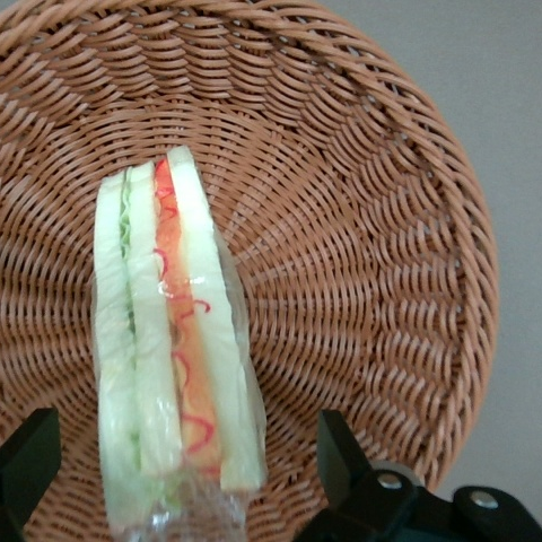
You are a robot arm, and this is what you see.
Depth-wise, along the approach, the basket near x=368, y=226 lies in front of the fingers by 78 mm.
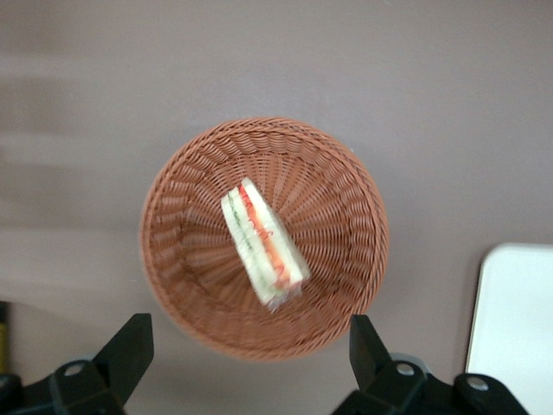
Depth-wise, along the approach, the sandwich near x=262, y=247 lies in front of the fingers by 181 mm.
